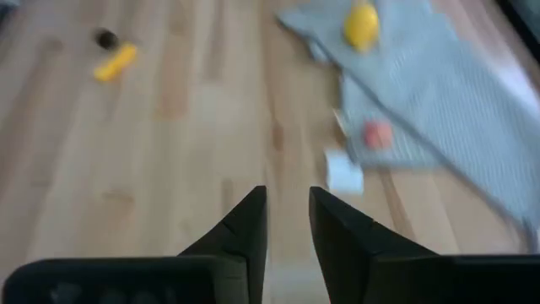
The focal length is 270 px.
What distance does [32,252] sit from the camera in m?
0.254

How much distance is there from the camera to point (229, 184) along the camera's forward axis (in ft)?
0.935

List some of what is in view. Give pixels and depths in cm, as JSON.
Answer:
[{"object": "small white block", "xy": [343, 172], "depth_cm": 28.7}, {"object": "strawberry", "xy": [379, 133], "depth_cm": 29.0}]

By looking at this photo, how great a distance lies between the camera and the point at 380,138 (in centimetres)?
29.0

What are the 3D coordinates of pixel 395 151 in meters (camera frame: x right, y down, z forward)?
(0.138, 0.001, 0.296)

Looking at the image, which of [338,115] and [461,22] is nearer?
[338,115]

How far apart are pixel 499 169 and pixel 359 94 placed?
16.5 centimetres

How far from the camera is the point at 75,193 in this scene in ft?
0.920

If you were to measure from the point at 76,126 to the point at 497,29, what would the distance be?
1.889 feet

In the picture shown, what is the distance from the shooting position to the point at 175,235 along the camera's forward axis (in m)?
0.262

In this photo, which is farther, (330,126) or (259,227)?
(330,126)

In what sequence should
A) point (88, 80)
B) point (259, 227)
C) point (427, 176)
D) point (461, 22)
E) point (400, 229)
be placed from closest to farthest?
point (259, 227) < point (400, 229) < point (427, 176) < point (88, 80) < point (461, 22)

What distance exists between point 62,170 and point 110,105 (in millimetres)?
91

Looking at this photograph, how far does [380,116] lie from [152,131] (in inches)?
10.42

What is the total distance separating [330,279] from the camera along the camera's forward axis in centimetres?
8.2

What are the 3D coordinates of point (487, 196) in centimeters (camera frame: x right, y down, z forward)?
(22.3, 4.6, 27.5)

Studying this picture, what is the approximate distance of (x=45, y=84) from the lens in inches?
13.73

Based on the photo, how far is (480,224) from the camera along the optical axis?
0.263 metres
